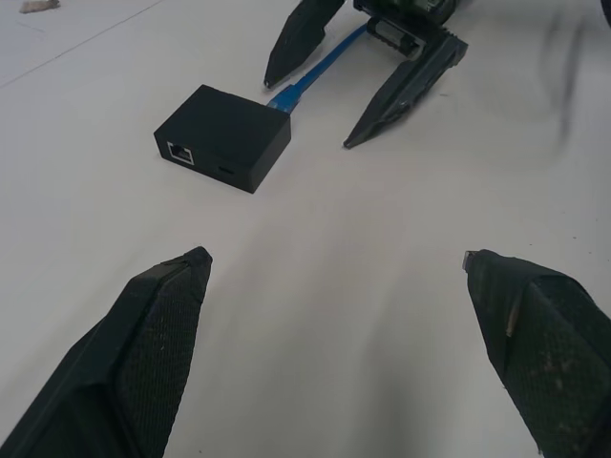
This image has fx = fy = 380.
Looking at the point at (271, 152) and the point at (329, 51), the one further back is the point at (329, 51).
The distance from the camera to the point at (17, 31) comes out to 26.9 cm.
Of the pair the point at (289, 139) and the point at (145, 399), the one farther out is the point at (289, 139).
The picture puts the point at (376, 404) at a depth of 13.5 cm.
The camera sees the point at (311, 218) at a depth of 18.2 cm.
From the point at (376, 404) to the point at (271, 152) it is 12.6 cm.
